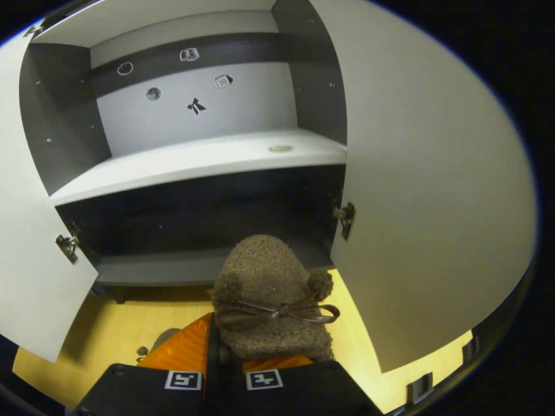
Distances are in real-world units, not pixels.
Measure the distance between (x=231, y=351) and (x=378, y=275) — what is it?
0.673 ft

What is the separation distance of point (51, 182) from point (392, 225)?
0.501 m

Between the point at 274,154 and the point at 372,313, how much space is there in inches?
10.52

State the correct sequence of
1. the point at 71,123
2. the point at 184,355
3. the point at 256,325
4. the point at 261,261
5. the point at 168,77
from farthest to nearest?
the point at 168,77 → the point at 71,123 → the point at 261,261 → the point at 256,325 → the point at 184,355

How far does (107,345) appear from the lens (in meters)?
0.234

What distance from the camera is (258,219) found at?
0.462m

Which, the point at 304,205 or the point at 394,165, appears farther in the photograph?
the point at 304,205

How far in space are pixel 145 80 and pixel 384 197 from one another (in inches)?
21.97

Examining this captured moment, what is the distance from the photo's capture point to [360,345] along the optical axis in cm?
30.0

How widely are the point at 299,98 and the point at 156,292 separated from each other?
0.622 metres

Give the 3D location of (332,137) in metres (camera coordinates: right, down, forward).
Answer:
(0.102, -0.137, 0.344)

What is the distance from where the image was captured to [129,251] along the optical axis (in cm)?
35.2

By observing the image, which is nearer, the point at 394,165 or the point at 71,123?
the point at 394,165

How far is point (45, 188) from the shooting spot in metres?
0.182

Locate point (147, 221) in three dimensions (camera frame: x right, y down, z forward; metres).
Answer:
(-0.325, 0.035, 0.458)

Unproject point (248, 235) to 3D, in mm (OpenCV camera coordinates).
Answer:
(-56, 61, 412)

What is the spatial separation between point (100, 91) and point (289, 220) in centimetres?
60.7

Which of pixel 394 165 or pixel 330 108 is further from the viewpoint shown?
pixel 330 108

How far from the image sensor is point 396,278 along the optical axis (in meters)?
0.195

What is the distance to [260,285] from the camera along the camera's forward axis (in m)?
0.132

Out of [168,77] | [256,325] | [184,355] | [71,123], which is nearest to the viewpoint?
[184,355]

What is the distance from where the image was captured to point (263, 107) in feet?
1.547

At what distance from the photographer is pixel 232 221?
0.456 m
